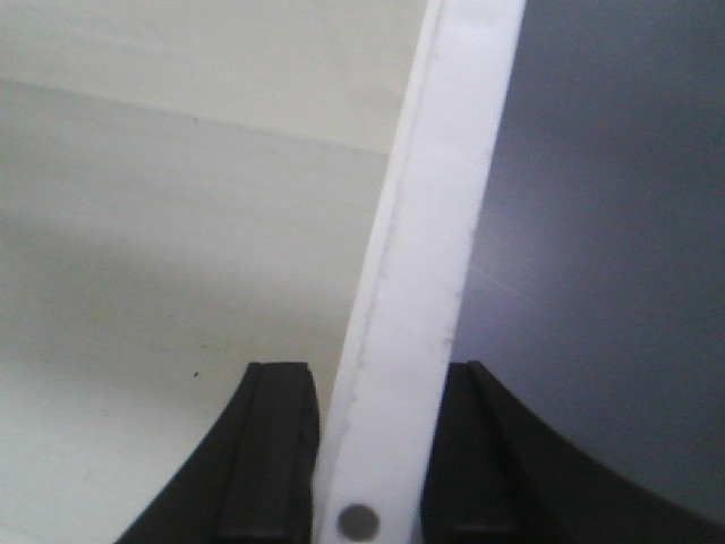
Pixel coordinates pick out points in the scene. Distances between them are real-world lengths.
the spot at pixel (415, 104) distance from the spot at pixel (324, 521): 0.069 meters
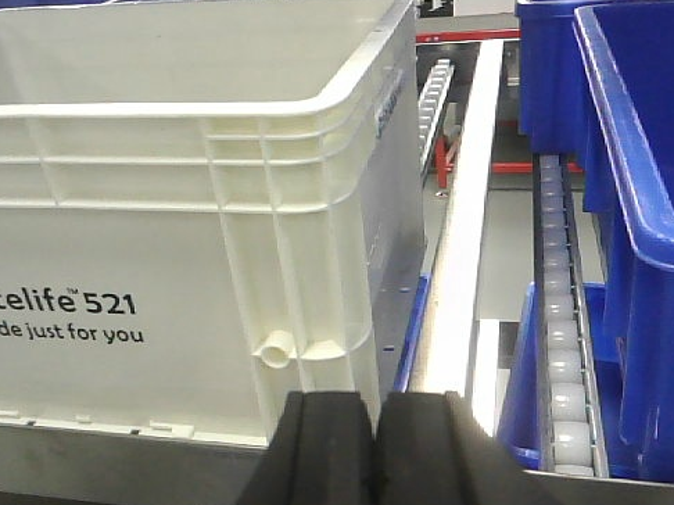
the spot at pixel (286, 68) distance from the spot at pixel (635, 446): 0.392 meters
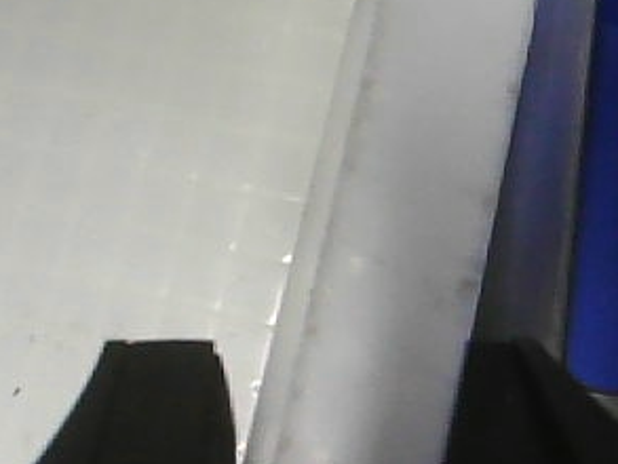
the spot at pixel (252, 184) distance from the spot at pixel (378, 290): 0.228 meters
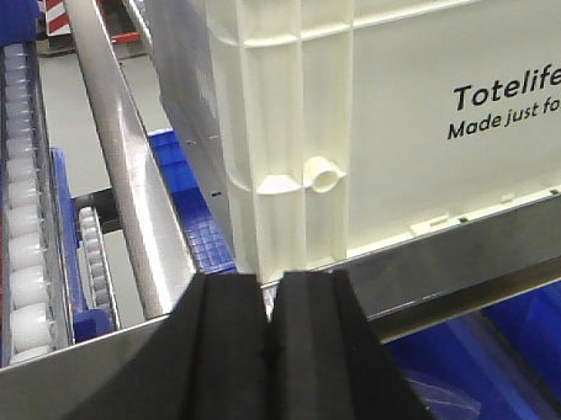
the spot at pixel (125, 226) distance from the spot at pixel (287, 184): 0.139 meters
